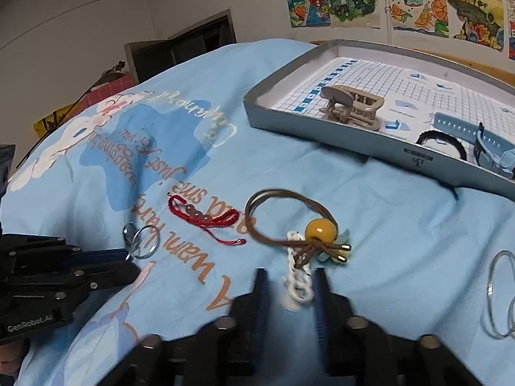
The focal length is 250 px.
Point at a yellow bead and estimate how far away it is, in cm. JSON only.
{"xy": [321, 230], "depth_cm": 12.7}
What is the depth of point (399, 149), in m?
0.168
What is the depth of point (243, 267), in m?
0.128
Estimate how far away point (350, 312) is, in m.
0.085
